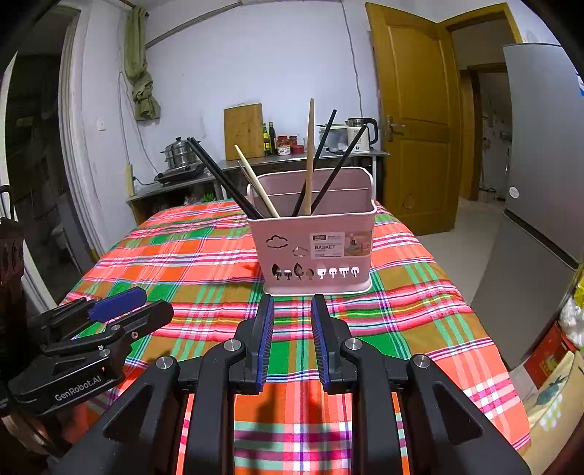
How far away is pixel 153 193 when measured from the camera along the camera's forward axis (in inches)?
51.48

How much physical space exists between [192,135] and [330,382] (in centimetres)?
194.8

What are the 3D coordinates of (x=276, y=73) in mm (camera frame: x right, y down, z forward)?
(-99, -1340, 1379)

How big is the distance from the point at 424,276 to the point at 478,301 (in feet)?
3.729

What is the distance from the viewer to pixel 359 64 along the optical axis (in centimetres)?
133.3

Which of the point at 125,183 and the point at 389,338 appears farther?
the point at 125,183

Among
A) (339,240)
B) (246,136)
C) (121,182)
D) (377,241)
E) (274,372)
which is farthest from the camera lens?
(246,136)

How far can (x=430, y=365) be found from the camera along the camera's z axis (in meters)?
0.060

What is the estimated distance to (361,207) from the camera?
26.5cm

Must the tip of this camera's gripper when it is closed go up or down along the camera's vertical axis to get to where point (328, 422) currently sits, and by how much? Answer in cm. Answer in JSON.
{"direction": "down", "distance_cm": 10.6}

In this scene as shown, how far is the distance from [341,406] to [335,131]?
5.276 ft

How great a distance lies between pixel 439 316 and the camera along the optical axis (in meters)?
0.211

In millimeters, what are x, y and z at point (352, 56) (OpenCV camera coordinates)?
(513, -1537, 1301)

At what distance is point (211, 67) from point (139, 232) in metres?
1.586

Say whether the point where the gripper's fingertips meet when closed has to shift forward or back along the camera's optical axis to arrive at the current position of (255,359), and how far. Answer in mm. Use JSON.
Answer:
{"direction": "back", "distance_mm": 56}

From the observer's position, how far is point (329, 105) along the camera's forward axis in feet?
4.984

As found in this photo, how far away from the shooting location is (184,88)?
1.361 meters

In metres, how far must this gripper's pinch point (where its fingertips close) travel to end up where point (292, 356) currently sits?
0.104

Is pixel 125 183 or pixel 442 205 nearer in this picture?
pixel 125 183

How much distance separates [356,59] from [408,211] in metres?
1.338

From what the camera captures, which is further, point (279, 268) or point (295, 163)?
point (295, 163)

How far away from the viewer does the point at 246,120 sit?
150.9 cm

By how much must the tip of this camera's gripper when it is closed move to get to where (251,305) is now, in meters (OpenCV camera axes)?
(-0.050, 0.041, 0.152)

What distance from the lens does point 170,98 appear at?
138.0 centimetres

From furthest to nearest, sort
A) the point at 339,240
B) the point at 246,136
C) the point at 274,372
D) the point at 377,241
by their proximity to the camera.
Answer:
the point at 246,136
the point at 377,241
the point at 339,240
the point at 274,372

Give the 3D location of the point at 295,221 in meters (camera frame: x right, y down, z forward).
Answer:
(0.007, -0.025, 0.238)

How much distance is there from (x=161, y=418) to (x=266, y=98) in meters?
1.868
